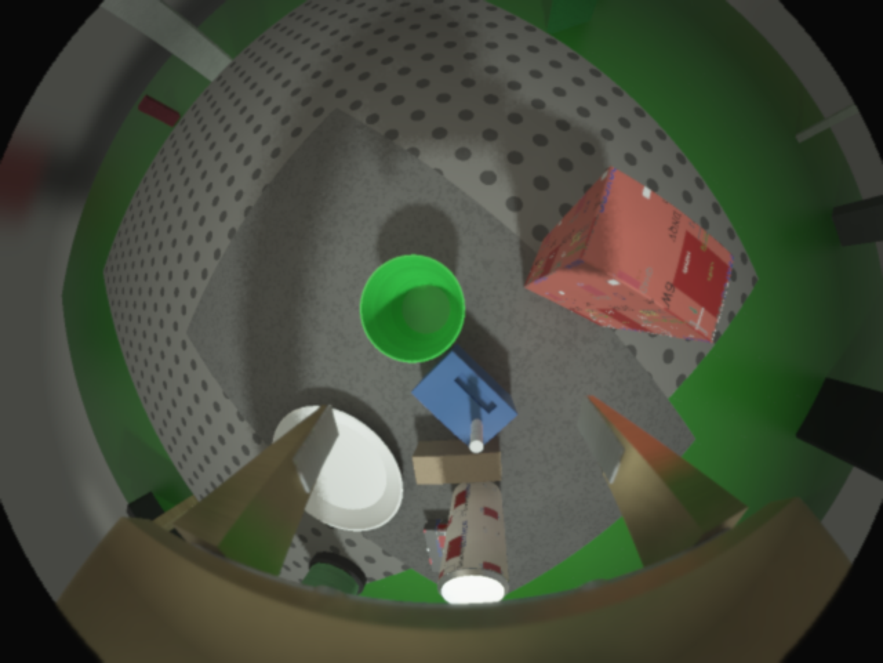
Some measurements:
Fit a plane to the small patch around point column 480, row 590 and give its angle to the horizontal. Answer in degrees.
0
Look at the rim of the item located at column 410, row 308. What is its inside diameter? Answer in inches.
3
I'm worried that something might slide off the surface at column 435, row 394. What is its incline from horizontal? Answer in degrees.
0
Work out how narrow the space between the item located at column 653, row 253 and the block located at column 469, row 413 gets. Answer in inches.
3
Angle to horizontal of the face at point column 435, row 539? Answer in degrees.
0
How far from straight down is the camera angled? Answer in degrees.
8
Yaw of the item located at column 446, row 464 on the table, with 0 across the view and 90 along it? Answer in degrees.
6
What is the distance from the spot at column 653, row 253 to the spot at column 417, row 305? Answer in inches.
8
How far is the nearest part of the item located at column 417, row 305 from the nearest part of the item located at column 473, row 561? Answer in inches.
6
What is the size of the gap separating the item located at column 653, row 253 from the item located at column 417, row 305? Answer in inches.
2
